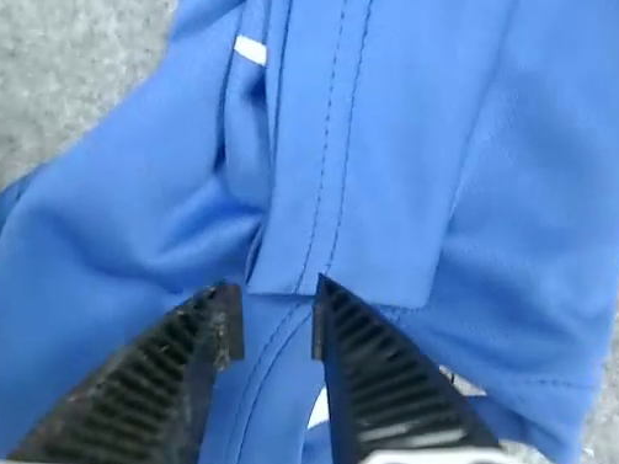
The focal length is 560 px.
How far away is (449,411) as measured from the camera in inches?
3.54

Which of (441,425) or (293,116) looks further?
(293,116)

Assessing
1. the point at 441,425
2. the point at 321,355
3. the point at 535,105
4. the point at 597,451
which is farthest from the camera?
the point at 597,451

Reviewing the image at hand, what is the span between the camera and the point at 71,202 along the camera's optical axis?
13.0 cm

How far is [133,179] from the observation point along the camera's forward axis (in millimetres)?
133

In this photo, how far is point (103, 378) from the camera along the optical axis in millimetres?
96

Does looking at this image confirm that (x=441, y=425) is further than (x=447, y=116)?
No

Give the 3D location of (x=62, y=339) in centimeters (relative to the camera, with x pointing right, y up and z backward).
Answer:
(-6.3, -2.7, -14.0)

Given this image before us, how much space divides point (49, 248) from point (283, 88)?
69 mm

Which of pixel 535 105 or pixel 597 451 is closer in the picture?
pixel 535 105

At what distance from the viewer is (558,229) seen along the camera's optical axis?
0.156 metres

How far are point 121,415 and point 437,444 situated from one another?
0.049 metres

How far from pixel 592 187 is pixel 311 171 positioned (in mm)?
77

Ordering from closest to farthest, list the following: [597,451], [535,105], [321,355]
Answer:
[321,355] → [535,105] → [597,451]

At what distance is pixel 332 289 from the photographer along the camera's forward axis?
125mm

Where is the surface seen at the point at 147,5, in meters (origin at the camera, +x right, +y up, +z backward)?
(-0.040, 0.056, -0.134)

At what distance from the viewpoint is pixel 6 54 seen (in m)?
0.131

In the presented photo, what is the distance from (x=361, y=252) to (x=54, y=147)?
0.083 m

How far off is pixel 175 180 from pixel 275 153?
0.086 ft

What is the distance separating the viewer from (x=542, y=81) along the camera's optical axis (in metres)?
0.148

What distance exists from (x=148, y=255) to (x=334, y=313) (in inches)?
2.06

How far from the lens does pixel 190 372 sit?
102 millimetres

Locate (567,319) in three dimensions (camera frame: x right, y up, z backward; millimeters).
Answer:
(69, -23, -156)
